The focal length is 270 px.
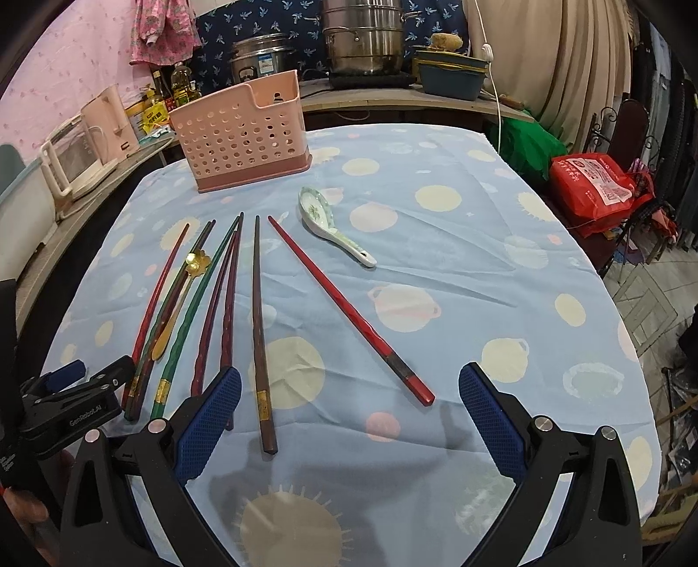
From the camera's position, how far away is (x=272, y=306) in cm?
20.2

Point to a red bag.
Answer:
(593,183)

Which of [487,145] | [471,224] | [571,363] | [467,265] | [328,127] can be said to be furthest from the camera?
[328,127]

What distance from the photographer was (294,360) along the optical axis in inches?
6.80

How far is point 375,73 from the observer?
0.647m

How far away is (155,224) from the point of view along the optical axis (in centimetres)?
31.9

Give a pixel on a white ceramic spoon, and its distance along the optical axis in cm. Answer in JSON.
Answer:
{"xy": [327, 222], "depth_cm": 25.8}

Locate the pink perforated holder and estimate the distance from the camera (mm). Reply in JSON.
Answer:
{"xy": [244, 139], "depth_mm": 298}

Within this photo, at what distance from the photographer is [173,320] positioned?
20.3 cm

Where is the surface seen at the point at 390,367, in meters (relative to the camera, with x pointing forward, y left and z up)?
(0.163, -0.025, -0.046)

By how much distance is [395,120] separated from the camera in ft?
2.242

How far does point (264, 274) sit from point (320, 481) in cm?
16.7

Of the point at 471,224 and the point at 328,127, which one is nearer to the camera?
the point at 471,224

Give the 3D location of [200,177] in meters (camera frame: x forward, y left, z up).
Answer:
(0.339, 0.231, 0.177)

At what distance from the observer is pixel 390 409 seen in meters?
0.147

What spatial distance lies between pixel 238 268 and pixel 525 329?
9.72 inches

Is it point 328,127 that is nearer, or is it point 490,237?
point 490,237

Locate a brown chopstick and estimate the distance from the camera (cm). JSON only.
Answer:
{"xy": [258, 331], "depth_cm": 18.6}

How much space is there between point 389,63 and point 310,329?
896 mm

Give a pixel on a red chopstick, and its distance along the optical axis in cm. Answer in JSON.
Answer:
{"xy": [349, 309], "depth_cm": 19.1}

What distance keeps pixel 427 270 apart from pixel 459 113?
73.0 cm

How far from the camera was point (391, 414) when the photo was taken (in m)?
0.145
